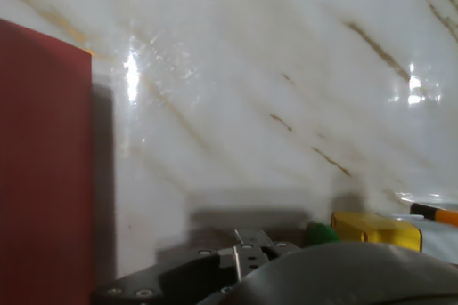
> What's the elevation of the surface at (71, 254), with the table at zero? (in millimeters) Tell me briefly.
It's 31 mm up.
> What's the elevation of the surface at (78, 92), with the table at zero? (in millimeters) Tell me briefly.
It's 20 mm up.
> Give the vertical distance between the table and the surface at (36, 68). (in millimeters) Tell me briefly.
It's 68 mm up.
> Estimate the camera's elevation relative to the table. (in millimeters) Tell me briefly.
The camera is at 327 mm.
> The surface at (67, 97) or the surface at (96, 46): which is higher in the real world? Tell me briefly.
The surface at (67, 97) is higher.
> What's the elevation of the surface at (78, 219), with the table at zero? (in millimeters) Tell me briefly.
Its height is 21 mm.
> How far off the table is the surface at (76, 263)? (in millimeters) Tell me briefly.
Its height is 24 mm.
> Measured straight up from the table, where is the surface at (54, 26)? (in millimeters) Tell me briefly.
Its height is 0 mm.
